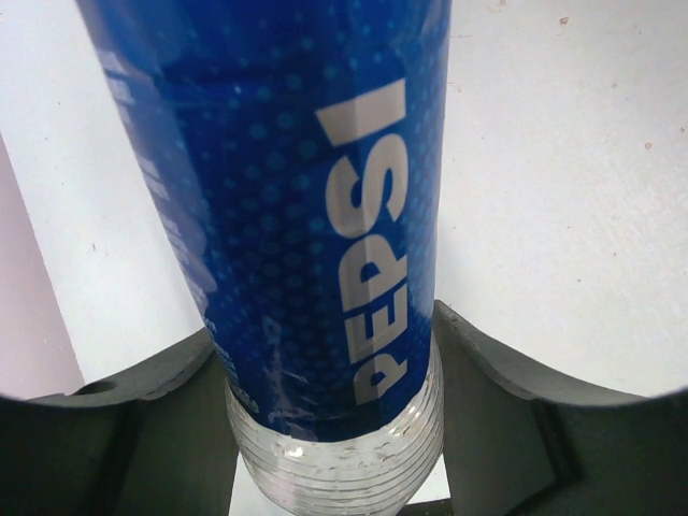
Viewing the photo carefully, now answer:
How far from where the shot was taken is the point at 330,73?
0.05 m

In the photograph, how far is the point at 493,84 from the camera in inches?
10.20

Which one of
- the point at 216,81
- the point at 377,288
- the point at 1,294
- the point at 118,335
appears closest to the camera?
the point at 216,81

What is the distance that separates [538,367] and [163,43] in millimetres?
87

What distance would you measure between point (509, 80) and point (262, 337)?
0.25 m

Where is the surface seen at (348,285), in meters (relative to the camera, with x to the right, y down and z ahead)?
(0.000, 0.004, 0.065)

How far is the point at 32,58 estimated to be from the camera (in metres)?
0.49

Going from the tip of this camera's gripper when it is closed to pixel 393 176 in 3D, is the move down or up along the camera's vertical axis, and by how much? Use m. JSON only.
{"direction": "up", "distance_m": 0.030}

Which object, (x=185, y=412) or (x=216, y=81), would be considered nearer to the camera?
(x=216, y=81)

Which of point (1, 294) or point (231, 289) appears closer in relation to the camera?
point (231, 289)

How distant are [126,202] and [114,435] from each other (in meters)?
0.43

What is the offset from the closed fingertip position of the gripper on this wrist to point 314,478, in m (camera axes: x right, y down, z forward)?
(-0.006, 0.033, -0.053)

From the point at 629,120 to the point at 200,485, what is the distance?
0.26m

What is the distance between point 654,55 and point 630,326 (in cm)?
14.7

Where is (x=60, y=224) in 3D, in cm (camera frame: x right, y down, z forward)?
(-34.2, -4.4, 49.6)

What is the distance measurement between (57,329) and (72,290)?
9.6 centimetres

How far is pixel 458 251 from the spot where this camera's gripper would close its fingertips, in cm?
15.2

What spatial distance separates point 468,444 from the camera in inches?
3.84

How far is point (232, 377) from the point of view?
9.1cm

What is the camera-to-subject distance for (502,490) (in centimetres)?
7.5

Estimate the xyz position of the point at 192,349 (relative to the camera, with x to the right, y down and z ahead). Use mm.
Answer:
(-38, 22, 102)

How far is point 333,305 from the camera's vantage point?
0.07 m

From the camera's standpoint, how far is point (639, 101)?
225 mm

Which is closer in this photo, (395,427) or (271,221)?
(271,221)

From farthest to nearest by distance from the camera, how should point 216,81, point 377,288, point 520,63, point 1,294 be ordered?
point 1,294
point 520,63
point 377,288
point 216,81

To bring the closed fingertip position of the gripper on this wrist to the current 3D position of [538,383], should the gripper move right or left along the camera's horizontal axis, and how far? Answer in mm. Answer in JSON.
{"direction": "right", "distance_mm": 37}

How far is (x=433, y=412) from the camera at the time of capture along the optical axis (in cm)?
10.9
